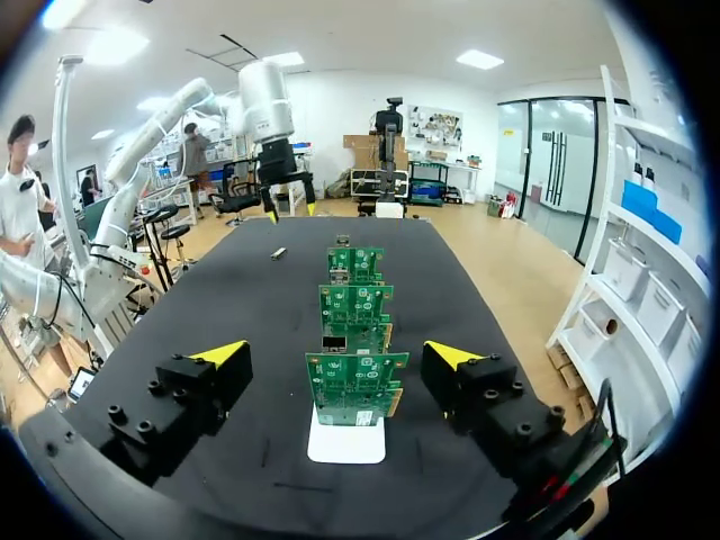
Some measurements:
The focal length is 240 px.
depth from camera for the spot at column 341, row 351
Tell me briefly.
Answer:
0.24m.
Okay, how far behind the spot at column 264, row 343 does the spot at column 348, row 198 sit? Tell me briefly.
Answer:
Looks like 3.79m.
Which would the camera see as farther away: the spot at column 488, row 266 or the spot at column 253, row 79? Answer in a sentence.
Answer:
My answer is the spot at column 488, row 266.
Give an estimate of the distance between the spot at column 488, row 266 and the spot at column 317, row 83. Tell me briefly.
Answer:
3.91m or so.
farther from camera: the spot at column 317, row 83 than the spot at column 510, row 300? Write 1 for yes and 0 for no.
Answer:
1
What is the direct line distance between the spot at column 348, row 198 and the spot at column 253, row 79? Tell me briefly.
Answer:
About 3.85m.
